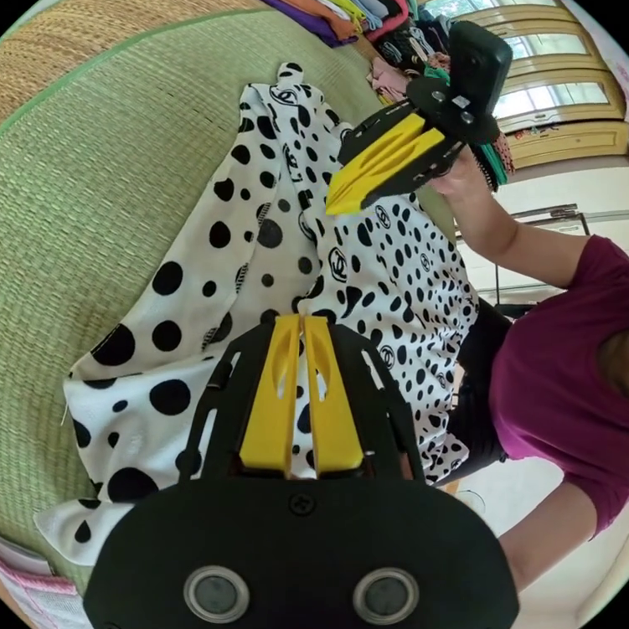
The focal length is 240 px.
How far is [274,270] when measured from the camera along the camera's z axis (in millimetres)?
198

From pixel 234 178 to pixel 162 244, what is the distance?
8.0 centimetres

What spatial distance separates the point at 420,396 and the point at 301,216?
353 millimetres

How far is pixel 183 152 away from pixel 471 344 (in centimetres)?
75.8

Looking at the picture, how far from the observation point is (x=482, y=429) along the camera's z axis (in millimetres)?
498

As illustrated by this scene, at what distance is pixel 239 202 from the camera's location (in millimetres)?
175

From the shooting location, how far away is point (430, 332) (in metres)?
0.380

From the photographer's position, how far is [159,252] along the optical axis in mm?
134

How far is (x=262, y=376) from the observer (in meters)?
0.085

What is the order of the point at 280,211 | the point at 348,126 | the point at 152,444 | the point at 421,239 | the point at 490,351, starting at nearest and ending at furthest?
the point at 152,444 → the point at 280,211 → the point at 348,126 → the point at 421,239 → the point at 490,351

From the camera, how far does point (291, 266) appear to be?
8.31 inches

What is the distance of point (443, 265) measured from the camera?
49.4 cm

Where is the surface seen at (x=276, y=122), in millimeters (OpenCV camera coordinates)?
(-35, -193, 189)

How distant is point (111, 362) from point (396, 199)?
42.8 cm

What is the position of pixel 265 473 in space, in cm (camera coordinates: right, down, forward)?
(-1.4, 4.6, 5.8)

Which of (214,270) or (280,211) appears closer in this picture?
(214,270)

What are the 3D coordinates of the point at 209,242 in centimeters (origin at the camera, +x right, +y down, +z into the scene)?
(-7.4, -5.2, 15.4)

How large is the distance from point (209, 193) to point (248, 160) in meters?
0.058

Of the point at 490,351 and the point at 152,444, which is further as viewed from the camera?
the point at 490,351

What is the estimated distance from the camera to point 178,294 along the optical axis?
13.8 centimetres

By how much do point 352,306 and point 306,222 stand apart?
0.104m

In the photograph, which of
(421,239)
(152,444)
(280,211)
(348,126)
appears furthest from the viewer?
(421,239)

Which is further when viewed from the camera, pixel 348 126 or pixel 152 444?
pixel 348 126
